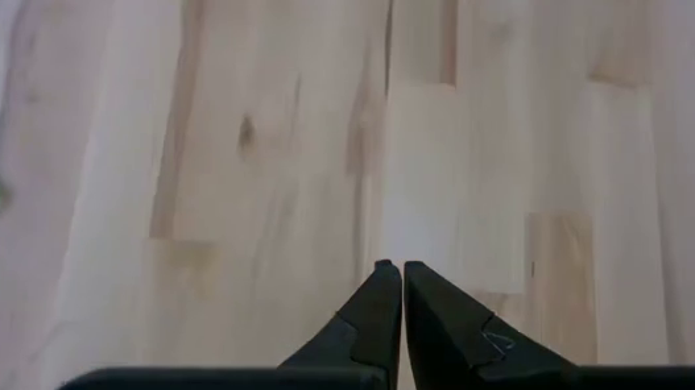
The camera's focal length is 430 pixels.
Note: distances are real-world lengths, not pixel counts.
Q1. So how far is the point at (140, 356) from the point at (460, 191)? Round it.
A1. The point at (140, 356) and the point at (460, 191) sit about 8 inches from each other.

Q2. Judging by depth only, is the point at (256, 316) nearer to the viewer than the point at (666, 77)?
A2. yes

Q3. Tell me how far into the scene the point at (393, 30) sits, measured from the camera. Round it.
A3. The picture puts the point at (393, 30) at a depth of 11 inches.

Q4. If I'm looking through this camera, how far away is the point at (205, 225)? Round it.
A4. The estimated depth of the point at (205, 225) from the camera is 10 inches.

